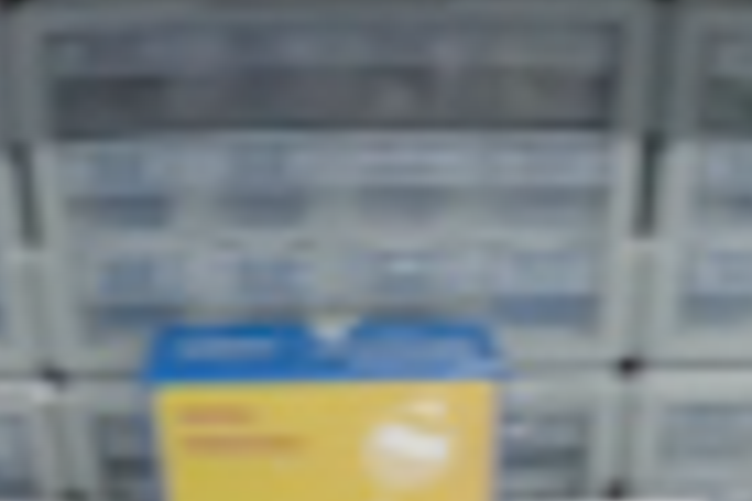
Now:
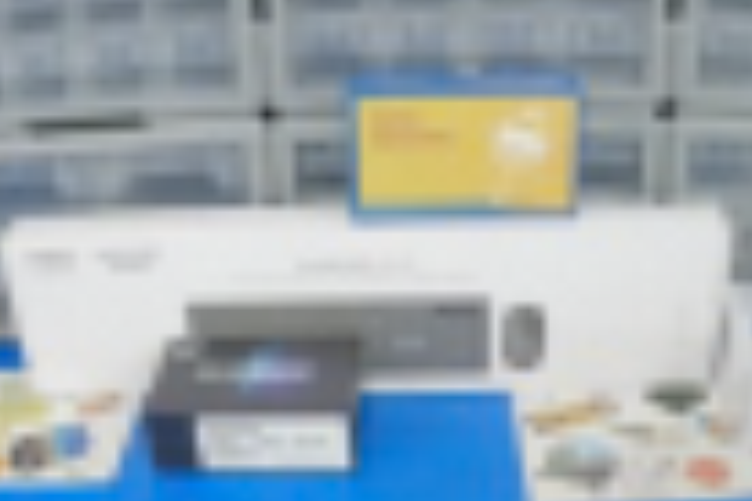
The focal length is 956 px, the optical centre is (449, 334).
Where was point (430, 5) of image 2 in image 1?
[276, 221]
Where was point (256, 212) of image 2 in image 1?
out of view
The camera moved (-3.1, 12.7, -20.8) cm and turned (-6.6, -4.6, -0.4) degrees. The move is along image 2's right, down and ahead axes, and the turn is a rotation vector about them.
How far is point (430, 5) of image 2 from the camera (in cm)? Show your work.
Match in image 1: (276, 221)
Lens distortion: too large to triangulate
Depth by eye ≈ 63.9 cm
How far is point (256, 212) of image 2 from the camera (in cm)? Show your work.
Match in image 1: out of view, so can't triangulate
Depth by eye ≈ 67.7 cm
